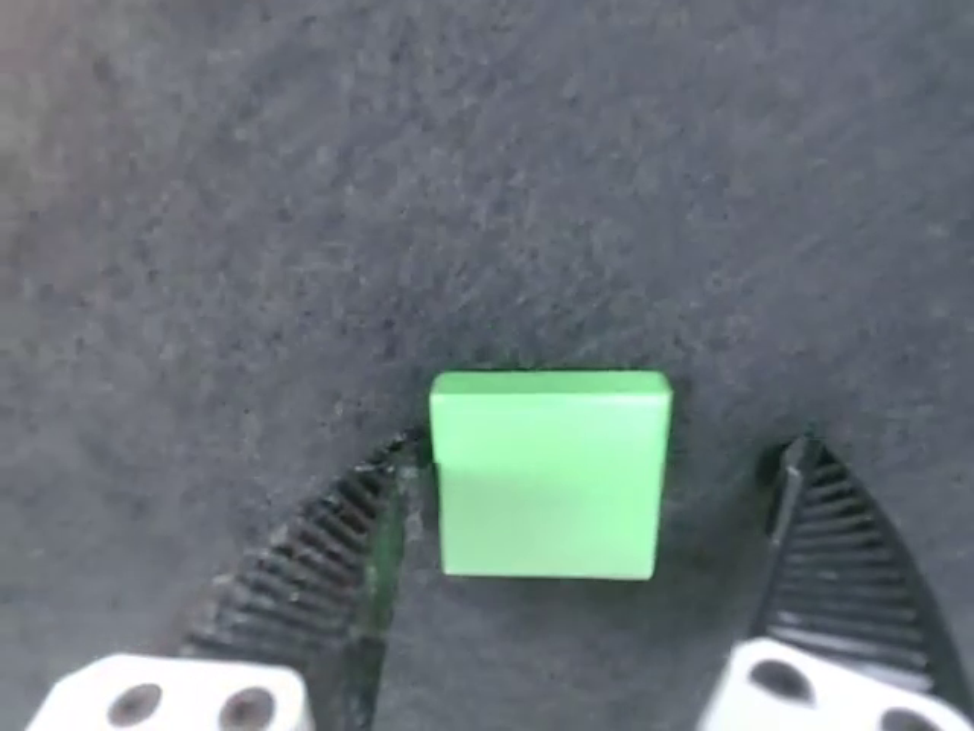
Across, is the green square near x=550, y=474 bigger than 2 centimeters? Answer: yes
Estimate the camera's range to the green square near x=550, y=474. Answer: Close to 0.121 meters.
